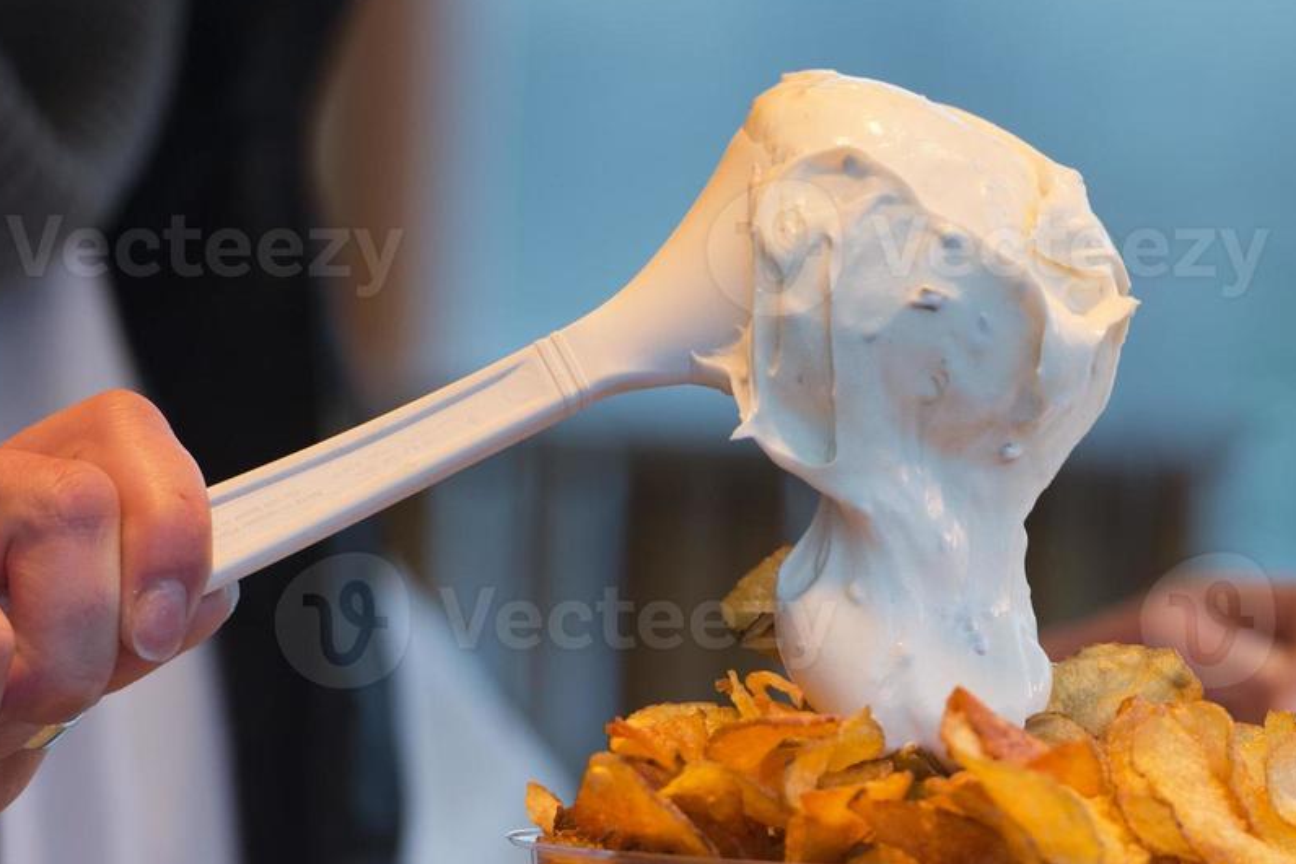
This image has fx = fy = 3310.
The z-distance from the camera to the white creamy sauce is 0.625 m.
The distance from the surface at (873,469) to the pile of potato chips at (987,788) is 0.108 m.
Judging by eye, the surface at (894,196) is 0.615 m from the camera.
Of the surface at (687,277) and the pile of potato chips at (987,788), nearest the camera position is the pile of potato chips at (987,788).
